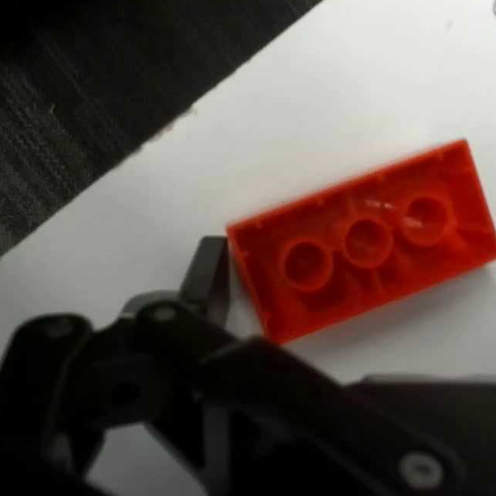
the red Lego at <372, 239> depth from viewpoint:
151 millimetres
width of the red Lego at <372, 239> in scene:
34 millimetres
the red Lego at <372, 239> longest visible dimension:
68 millimetres
